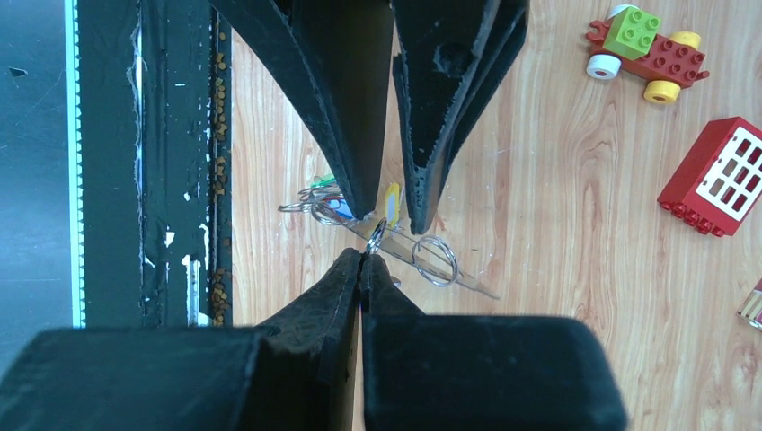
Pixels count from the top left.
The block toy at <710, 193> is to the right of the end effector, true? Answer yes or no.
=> Yes.
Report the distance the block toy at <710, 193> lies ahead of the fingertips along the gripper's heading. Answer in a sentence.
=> The block toy at <710, 193> lies ahead of the gripper tips, along the gripper axis, by 6.5 inches.
